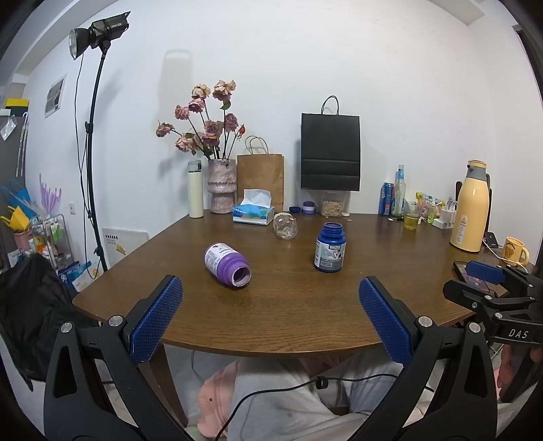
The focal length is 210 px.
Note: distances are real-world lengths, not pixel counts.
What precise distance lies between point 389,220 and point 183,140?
3.096ft

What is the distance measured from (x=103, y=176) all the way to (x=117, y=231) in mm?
362

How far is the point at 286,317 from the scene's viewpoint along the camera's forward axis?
11.39 inches

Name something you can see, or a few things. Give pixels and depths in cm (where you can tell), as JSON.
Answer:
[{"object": "tissue box", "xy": [253, 212], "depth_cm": 74.3}, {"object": "blue bottle", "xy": [330, 247], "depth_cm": 40.7}, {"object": "yellow thermos", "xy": [470, 210]}, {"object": "round wooden table", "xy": [305, 305], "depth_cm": 31.7}, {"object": "clear glass cup", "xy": [286, 226]}, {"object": "purple bottle", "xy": [226, 260], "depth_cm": 35.2}]

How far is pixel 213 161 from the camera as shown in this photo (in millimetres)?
834

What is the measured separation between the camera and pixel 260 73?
830mm

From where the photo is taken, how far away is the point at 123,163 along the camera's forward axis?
0.958 m

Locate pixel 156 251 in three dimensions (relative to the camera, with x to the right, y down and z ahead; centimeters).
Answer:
(-29.7, 9.6, 48.7)

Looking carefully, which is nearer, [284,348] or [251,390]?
[284,348]

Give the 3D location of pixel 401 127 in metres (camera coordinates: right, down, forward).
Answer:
(0.680, -0.456, 0.853)

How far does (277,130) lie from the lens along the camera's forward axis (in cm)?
90.3

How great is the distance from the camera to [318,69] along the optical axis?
80.8 centimetres

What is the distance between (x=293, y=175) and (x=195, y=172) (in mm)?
440

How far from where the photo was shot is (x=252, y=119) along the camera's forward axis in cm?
89.3

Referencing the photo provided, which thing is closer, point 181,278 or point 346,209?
point 181,278

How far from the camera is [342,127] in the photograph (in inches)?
30.12

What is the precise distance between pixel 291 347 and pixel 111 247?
54.86 inches

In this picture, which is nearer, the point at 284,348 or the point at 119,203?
the point at 284,348
